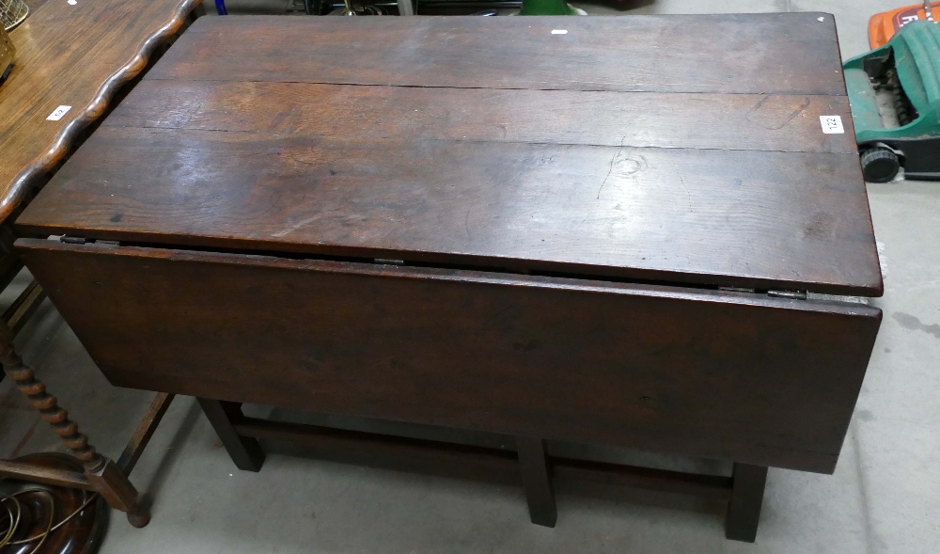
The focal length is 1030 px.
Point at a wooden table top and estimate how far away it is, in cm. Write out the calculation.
Position in the image: (492, 145)
Opposite edges: (77, 151), (853, 158)
Size in the image = √((853 − 77)² + (158 − 151)²) = 776 px
Physical size ≈ 115.8 cm
Distance = focal length × physical size / size in the image = 1030 × 115.8 / 776 = 153.7 cm
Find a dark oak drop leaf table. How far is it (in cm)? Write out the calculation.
Position in the image: (483, 237)
Opposite edges: (29, 211), (878, 270)
Size in the image = √((878 − 29)² + (270 − 211)²) = 851 px
Physical size ≈ 124.3 cm
Distance = focal length × physical size / size in the image = 1030 × 124.3 / 851 = 150.4 cm
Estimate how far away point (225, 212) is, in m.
1.497
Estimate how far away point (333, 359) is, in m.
1.563
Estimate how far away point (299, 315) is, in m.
1.507
